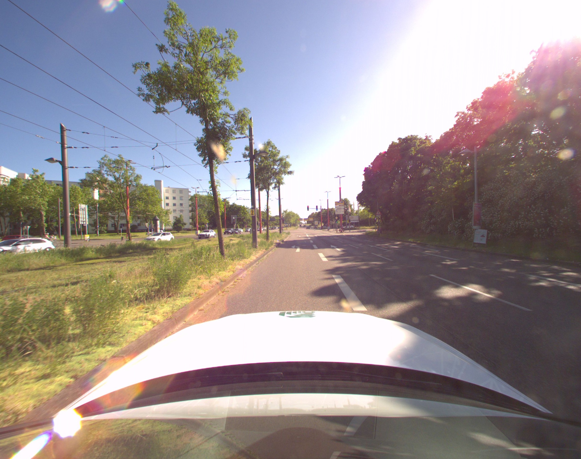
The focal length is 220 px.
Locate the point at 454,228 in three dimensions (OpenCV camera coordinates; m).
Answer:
(13.96, -0.11, 18.61)

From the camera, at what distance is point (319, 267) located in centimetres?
838

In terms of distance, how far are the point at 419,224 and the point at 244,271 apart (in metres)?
25.5

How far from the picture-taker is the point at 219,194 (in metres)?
8.33

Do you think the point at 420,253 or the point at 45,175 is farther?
the point at 45,175

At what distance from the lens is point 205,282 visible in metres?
5.32

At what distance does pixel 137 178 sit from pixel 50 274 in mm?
15248

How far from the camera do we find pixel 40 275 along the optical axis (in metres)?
6.78

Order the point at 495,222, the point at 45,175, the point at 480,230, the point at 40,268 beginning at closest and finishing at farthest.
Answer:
the point at 40,268
the point at 480,230
the point at 495,222
the point at 45,175

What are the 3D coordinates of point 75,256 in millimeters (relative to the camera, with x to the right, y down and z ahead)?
(-10262, 1295, 10797)

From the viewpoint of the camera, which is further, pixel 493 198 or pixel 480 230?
pixel 493 198

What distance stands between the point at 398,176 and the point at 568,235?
1678cm

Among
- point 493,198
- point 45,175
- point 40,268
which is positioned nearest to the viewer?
point 40,268

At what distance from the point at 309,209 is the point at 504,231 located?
37199mm

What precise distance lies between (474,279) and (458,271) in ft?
4.07

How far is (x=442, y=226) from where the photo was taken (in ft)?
70.9

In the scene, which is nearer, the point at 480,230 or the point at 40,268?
the point at 40,268

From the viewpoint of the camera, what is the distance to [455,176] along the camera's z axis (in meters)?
21.9

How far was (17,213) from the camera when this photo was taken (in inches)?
2286

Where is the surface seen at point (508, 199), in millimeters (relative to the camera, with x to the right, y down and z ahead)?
(15167, -2054, 15141)

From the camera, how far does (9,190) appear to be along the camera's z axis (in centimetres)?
4968

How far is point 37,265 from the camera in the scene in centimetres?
901

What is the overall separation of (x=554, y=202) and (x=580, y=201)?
4.44 feet
